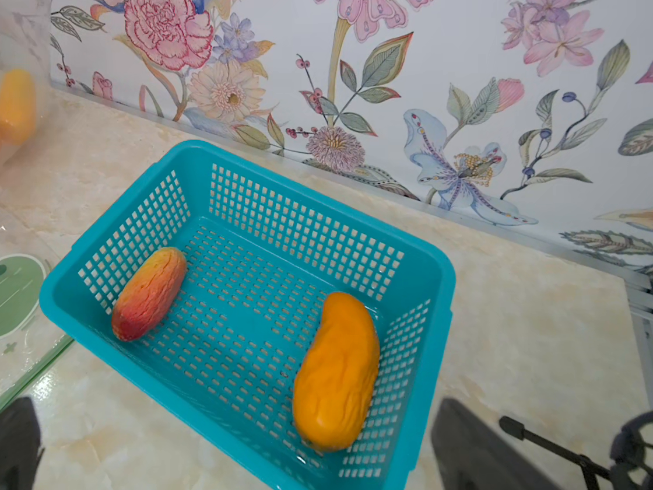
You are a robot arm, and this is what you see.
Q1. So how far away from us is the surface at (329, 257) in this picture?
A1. 495mm

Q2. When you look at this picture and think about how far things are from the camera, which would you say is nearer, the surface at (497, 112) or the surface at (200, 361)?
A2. the surface at (200, 361)

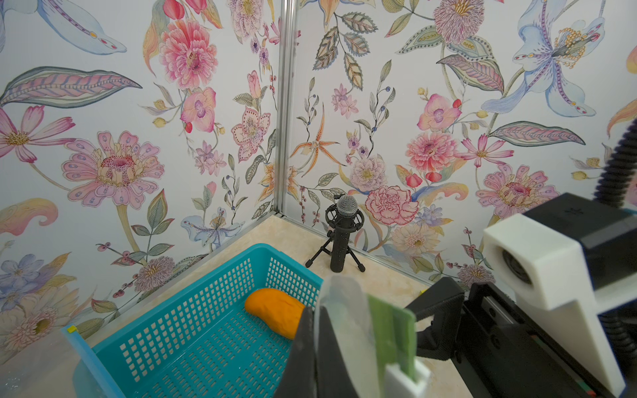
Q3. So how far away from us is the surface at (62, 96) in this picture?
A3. 322mm

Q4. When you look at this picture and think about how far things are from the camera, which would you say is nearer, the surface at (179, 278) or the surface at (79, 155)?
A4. the surface at (79, 155)

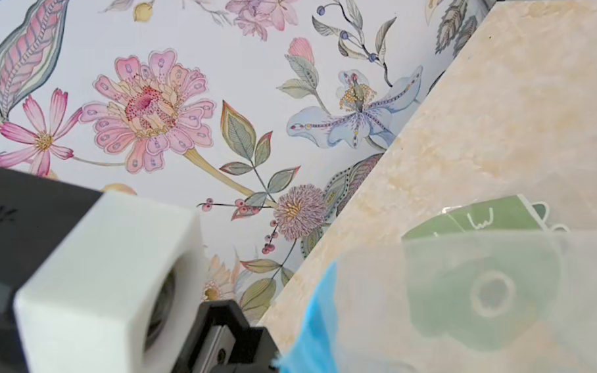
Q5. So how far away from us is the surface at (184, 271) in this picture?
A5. 92mm

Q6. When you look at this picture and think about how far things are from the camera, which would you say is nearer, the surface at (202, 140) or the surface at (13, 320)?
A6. the surface at (13, 320)

